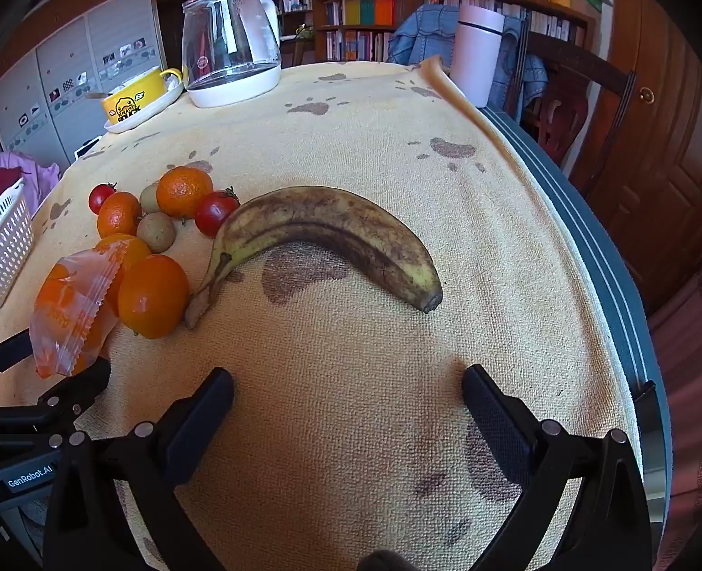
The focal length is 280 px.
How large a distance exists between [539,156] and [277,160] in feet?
0.939

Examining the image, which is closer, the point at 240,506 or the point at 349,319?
the point at 240,506

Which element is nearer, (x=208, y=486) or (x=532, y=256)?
(x=208, y=486)

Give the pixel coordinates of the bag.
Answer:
(70, 307)

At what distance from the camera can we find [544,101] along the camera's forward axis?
24.14 inches

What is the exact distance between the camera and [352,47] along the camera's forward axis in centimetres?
124.0

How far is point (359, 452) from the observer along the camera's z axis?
0.093 metres

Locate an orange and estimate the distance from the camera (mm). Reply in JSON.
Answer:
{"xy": [152, 296], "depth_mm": 102}

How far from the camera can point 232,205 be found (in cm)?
14.8

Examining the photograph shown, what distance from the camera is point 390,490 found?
83 millimetres

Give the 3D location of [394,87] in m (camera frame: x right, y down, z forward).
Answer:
(0.058, -0.261, 0.301)

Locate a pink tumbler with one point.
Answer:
[479, 51]

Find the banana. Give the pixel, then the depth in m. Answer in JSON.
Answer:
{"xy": [330, 225], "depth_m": 0.131}

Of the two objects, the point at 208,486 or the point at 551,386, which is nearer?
the point at 208,486

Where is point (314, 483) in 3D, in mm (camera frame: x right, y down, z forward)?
(-13, 73, 85)

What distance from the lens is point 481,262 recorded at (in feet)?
0.475

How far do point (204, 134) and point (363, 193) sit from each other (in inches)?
8.26

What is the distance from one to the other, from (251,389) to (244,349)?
0.061ft

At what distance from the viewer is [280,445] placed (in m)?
0.093

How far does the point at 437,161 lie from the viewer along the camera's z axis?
0.676ft

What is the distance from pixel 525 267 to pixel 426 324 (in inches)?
3.08
